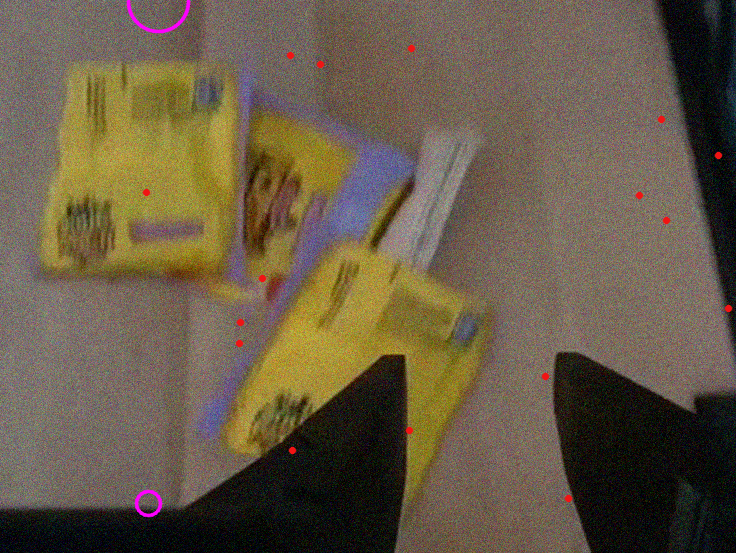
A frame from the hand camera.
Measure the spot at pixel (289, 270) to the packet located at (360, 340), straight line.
3.7 centimeters
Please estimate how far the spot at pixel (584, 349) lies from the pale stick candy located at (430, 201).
7.9 centimeters
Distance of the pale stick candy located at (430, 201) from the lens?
22.2 centimeters
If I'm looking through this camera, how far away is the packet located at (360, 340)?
20.2 centimeters
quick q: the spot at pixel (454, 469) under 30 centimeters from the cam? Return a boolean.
true
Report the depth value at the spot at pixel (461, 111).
23.8 centimeters
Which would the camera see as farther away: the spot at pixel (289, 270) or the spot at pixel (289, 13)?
the spot at pixel (289, 13)
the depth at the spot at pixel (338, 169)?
22.4 centimeters
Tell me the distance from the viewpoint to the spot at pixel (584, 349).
21.0 centimeters
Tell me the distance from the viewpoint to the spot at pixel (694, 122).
23.6 centimeters
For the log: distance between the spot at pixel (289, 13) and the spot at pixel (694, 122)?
17.5 centimeters
